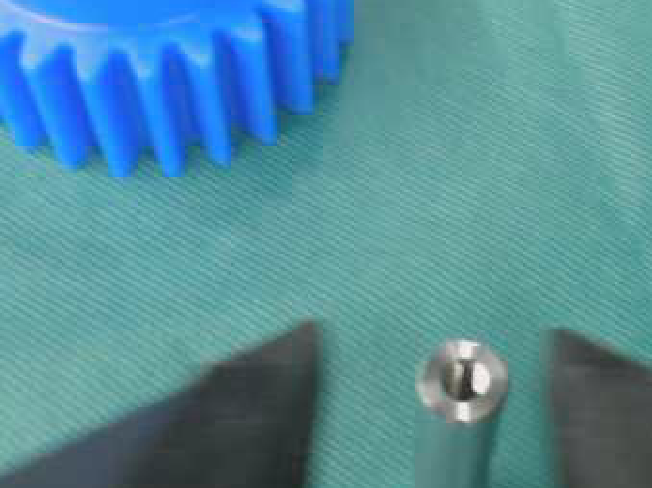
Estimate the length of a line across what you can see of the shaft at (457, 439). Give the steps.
Actual span ~ 1.1 cm
Opposite edges: (416, 438), (495, 440)
Apparent span = sqrt((495 - 416)**2 + (440 - 438)**2) = 79 px
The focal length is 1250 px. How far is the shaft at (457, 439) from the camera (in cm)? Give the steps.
Depth = focal length * actual span / apparent span = 1250 * 1.1 / 79 = 17.4 cm
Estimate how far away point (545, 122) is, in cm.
24.0
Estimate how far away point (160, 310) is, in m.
0.217
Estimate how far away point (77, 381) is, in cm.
21.0
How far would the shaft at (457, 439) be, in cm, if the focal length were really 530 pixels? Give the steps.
Depth = focal length * actual span / apparent span = 530 * 1.1 / 79 = 7.4 cm
